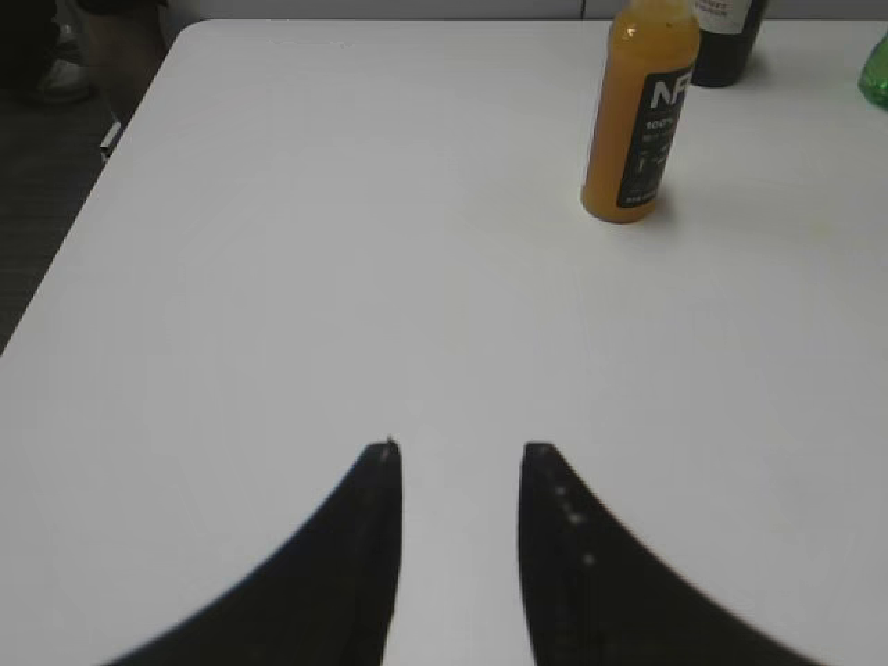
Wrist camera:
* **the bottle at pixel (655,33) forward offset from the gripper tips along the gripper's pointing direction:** 259 millimeters
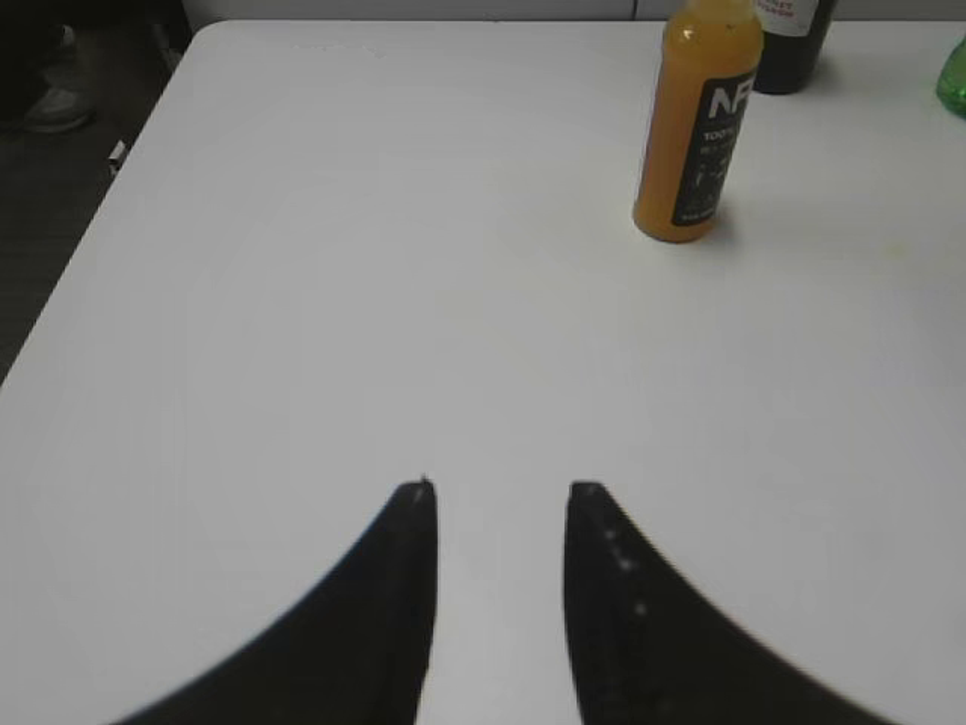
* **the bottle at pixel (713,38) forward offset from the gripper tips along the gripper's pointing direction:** 259 millimeters
